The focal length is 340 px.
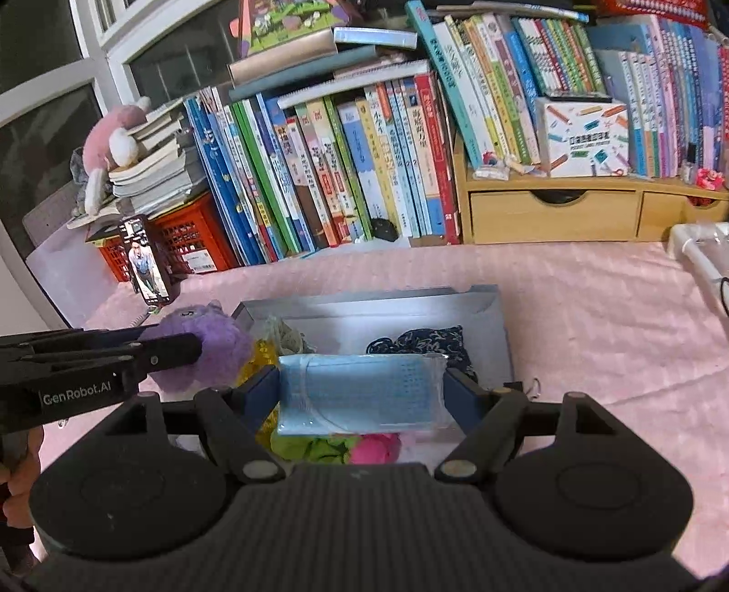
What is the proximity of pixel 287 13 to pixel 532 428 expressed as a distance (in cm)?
53.8

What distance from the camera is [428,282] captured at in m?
0.394

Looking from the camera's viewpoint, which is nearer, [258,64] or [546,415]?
[546,415]

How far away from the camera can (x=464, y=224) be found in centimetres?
42.5

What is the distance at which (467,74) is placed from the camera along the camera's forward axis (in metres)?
0.356

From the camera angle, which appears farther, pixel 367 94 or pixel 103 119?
pixel 103 119

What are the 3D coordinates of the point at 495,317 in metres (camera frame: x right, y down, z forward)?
(0.126, 0.026, 0.302)

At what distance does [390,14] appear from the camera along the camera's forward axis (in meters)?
0.338

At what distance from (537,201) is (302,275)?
0.329 meters

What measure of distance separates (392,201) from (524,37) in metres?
0.307

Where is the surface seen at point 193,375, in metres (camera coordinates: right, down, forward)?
(-0.103, 0.053, 0.187)

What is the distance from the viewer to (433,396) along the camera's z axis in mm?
127

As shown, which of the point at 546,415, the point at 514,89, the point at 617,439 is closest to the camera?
the point at 617,439

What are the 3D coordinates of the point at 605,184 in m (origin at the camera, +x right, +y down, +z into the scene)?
(0.301, -0.130, 0.324)

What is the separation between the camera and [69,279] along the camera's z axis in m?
0.529

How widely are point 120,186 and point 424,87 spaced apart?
0.511m

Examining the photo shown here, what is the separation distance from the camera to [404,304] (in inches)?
13.62

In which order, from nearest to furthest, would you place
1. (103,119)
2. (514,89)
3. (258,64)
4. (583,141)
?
(583,141) → (514,89) → (258,64) → (103,119)

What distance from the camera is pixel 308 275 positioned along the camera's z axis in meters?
0.475

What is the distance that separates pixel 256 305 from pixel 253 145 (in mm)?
231

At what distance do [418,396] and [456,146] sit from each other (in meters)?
0.354

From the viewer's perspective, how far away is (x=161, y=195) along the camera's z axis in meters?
0.460

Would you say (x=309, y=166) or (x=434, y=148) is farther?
(x=309, y=166)
